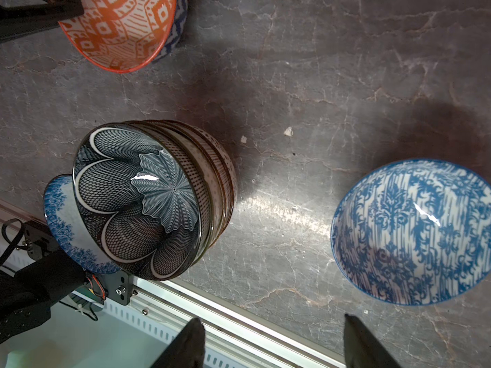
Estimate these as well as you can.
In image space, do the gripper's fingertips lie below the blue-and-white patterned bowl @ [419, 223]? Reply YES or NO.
YES.

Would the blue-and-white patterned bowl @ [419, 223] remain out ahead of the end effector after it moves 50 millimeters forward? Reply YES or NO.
YES.

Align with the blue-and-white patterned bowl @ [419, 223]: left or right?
Right.

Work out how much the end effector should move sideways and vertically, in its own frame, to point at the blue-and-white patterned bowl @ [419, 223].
Right: 137 millimeters, then down: 27 millimeters.

